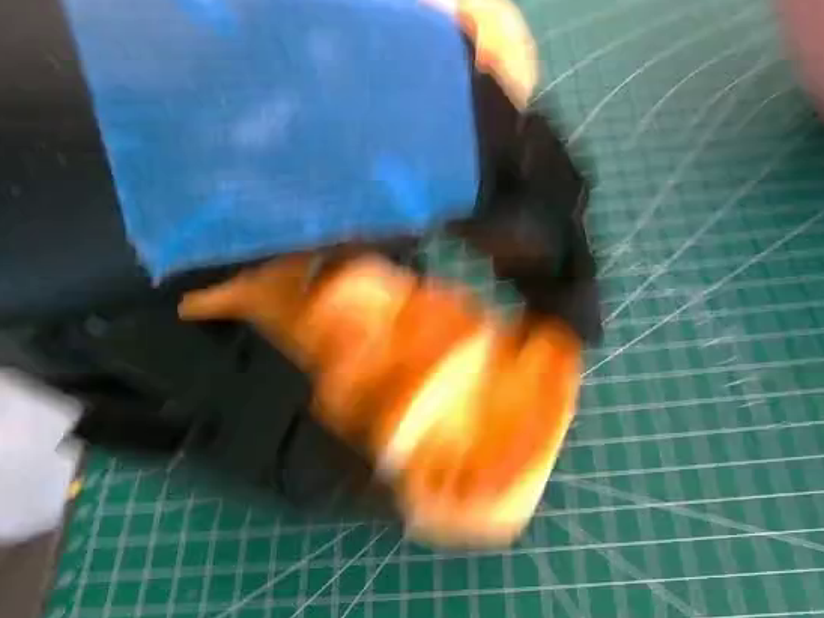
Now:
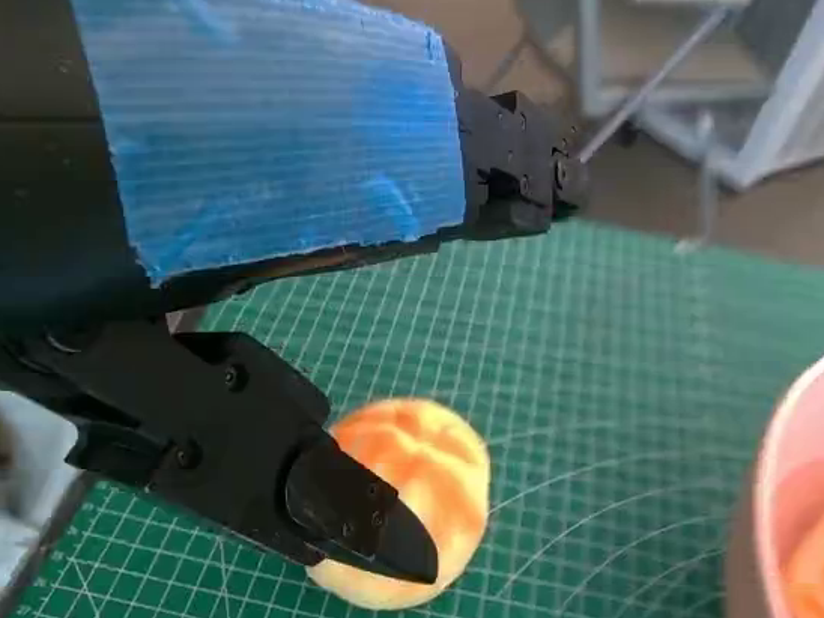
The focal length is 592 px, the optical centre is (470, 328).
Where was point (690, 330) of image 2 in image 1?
out of view
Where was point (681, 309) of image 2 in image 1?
out of view
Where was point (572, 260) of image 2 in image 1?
out of view
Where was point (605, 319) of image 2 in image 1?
out of view
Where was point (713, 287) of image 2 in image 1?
out of view
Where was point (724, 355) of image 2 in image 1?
out of view
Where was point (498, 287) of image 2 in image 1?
out of view
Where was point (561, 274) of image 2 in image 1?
out of view
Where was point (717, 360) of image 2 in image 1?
out of view
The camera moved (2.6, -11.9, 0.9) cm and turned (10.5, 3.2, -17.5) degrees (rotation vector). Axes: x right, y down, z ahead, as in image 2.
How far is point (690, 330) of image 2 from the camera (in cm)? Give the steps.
In image 1: out of view, so can't triangulate
Estimated depth ≈ 33.3 cm
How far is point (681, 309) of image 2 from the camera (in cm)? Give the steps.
In image 1: out of view, so can't triangulate
Estimated depth ≈ 34.3 cm
